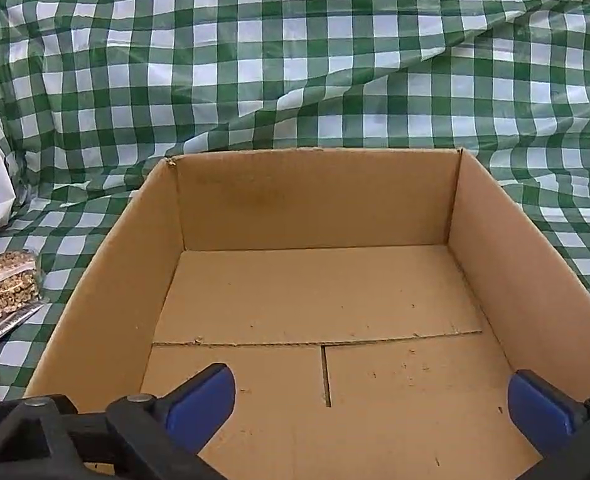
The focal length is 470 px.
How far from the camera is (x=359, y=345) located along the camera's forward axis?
0.344 metres

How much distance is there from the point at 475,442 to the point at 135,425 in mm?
243

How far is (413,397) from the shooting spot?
297 mm

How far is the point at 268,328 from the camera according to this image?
36.9 cm

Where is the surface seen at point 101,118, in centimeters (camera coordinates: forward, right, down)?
(61.5, -28.1, -17.2)

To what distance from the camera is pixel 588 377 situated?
0.670 ft

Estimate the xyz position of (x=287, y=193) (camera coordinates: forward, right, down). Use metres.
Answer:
(0.431, -0.008, -0.042)

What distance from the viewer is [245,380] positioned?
12.73 inches

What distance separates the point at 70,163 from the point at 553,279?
65.4 centimetres

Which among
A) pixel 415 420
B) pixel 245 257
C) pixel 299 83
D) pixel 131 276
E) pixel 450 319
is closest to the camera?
pixel 415 420

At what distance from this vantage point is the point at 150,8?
0.590m

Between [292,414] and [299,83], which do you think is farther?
[299,83]

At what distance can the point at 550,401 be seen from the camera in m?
0.092

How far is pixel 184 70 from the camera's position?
0.592 m

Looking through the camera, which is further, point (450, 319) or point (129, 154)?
point (129, 154)

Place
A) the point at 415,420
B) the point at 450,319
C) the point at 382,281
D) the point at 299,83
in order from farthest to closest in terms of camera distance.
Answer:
the point at 299,83 → the point at 382,281 → the point at 450,319 → the point at 415,420

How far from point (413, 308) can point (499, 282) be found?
7.6 centimetres

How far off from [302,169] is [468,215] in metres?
0.154

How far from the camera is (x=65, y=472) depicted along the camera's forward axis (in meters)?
0.061

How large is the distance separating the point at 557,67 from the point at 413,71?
0.222 metres

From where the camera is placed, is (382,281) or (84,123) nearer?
(382,281)

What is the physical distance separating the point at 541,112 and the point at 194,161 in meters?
0.484

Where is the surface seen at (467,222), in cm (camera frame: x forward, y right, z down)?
(40.0, 15.3, -1.6)
